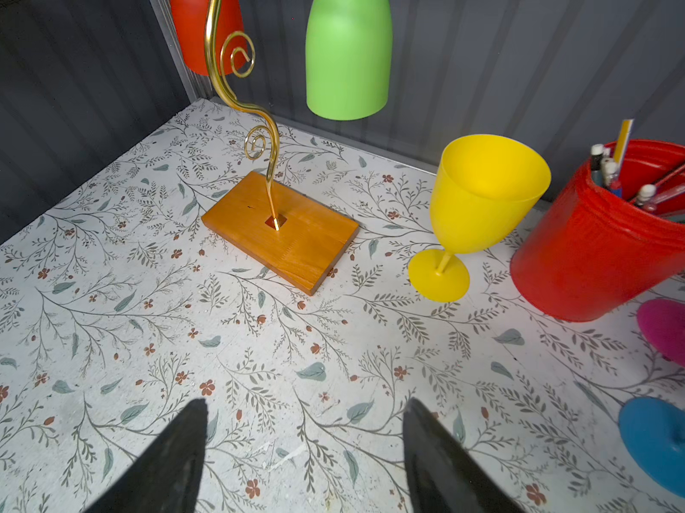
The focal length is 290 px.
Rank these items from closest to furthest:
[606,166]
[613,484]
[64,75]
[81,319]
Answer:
1. [606,166]
2. [613,484]
3. [81,319]
4. [64,75]

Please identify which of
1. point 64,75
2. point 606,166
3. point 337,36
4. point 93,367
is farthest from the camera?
point 64,75

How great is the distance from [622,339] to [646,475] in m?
0.121

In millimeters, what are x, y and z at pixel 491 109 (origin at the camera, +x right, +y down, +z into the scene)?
(208, -198, 439)

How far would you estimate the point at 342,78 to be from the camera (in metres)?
0.252

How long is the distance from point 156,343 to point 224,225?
17.6 cm

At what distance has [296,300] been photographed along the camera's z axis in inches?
14.72

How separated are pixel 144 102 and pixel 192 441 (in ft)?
2.400

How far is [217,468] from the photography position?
0.904 feet

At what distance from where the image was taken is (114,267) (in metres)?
0.392

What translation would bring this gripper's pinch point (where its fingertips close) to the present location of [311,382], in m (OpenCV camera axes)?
(-0.023, 0.083, 0.227)

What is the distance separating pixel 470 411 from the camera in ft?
1.034

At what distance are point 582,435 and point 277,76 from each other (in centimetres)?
66.6

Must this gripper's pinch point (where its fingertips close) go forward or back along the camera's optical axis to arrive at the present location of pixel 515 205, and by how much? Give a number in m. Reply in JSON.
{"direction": "forward", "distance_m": 0.147}

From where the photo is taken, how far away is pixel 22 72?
387mm

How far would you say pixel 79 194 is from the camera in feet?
1.549

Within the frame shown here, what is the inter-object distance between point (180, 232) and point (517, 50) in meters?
0.513

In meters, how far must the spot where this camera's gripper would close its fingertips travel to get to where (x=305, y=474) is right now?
0.237

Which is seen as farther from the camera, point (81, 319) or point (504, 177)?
point (81, 319)

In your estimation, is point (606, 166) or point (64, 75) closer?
point (606, 166)

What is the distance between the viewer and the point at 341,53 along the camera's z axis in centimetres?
23.8

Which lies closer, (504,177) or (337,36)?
(337,36)

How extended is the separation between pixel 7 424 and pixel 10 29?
1.705 feet

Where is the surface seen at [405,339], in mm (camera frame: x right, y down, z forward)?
(70, 90, 352)

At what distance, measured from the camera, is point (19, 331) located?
336 millimetres

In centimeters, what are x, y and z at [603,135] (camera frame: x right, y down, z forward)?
(32.1, -14.2, 40.5)

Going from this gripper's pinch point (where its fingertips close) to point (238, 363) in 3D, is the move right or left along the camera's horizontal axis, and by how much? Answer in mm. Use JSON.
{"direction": "left", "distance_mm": 111}
